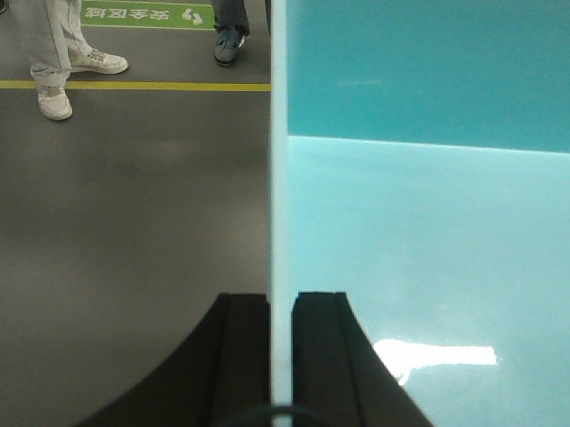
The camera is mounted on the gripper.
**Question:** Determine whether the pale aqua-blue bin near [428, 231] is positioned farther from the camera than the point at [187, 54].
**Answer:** No

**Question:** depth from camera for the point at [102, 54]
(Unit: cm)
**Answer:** Approximately 203.6 centimetres.

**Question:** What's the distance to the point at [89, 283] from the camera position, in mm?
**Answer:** I'd estimate 1343 millimetres.

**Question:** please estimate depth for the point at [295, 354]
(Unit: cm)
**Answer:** 9.0 centimetres from the camera.

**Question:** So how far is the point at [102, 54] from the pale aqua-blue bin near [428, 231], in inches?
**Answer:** approx 85.2 inches

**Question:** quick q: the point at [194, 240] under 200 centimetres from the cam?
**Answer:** Yes

